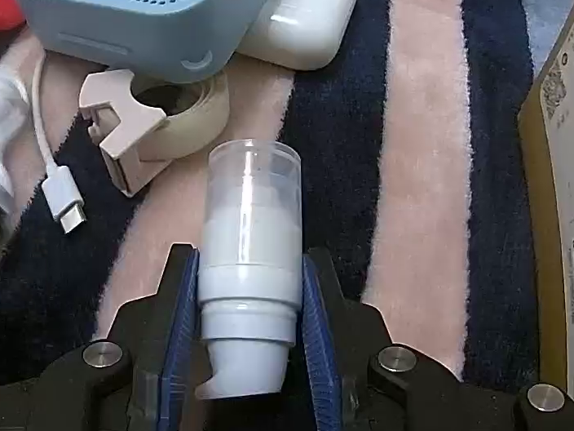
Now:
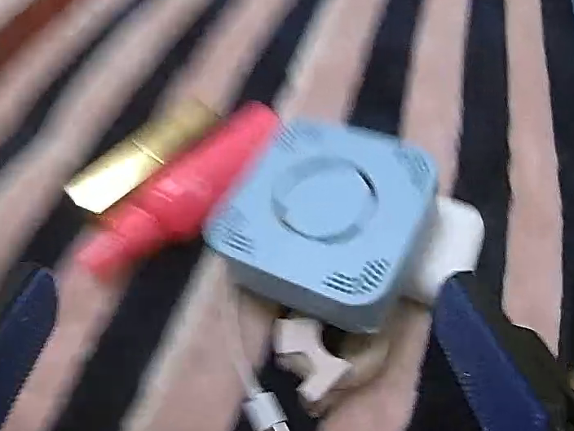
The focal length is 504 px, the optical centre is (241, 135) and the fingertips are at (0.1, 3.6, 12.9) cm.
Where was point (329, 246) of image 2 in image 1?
out of view
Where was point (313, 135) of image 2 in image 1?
out of view
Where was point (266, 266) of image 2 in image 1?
out of view
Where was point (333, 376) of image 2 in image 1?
[144, 128]
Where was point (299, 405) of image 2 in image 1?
[106, 182]
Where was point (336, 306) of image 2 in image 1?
[148, 31]
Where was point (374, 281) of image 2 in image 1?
out of view
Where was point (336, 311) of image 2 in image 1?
[152, 46]
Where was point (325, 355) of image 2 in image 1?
[136, 105]
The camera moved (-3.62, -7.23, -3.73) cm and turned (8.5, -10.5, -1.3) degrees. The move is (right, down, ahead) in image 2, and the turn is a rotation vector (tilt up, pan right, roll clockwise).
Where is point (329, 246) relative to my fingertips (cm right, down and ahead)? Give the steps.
Match in image 1: out of view, so can't triangulate
Depth by eye ~ 19.0 cm
Right of the camera = (x - centre x) * depth / focal length = (329 - 241) * 19.0 / 504 = 3.3 cm
Down from the camera = (y - centre y) * depth / focal length = (246 - 135) * 19.0 / 504 = 4.2 cm
From the fingertips = (right, down, depth) - fingertips = (3.3, 4.2, 19.0) - (0.1, 3.6, 12.9) = (3.2, 0.6, 6.1) cm
Between the fingers? no
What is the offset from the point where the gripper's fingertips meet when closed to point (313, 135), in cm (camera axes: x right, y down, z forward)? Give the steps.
Match in image 1: out of view, so can't triangulate
Depth by eye ~ 23.0 cm
Right of the camera = (x - centre x) * depth / focal length = (313 - 241) * 23.0 / 504 = 3.3 cm
Down from the camera = (y - centre y) * depth / focal length = (135 - 135) * 23.0 / 504 = 0.0 cm
From the fingertips = (right, down, depth) - fingertips = (3.3, 0.0, 23.0) - (0.1, 3.6, 12.9) = (3.2, -3.6, 10.1) cm
Between the fingers? no
